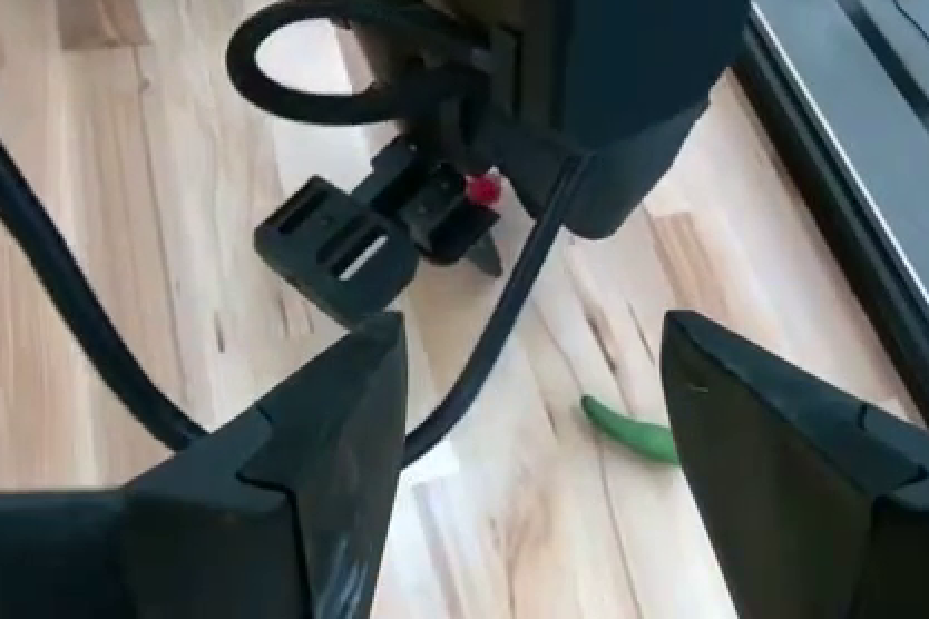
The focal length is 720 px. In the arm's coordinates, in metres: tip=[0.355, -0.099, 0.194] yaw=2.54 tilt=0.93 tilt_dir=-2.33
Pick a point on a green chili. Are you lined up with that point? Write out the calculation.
Green chili: pixel (631, 430)
Spot straight below the gripper: (390, 538)
Gap right in the image ≈ 0.096 m
Gap up in the image ≈ 0.043 m
Image right, in the arm's axes = (cos(yaw), sin(yaw)) = (cos(2.54), sin(2.54)) = (-0.824, 0.566)
Image up, in the arm's axes = (-sin(yaw), cos(yaw)) = (-0.566, -0.824)
Move = gap right * image right + gap up * image up = 0.096 * (-0.824, 0.566) + 0.043 * (-0.566, -0.824) = (-0.103, 0.019) m
New position = tip + move = (0.355, -0.099) + (-0.103, 0.019) = (0.252, -0.080) m
Distance to move = sqrt((-0.103)^2 + 0.019^2) = 0.105 m
Lined up (within 0.02 m)? 0.105 >= 0.02, so no
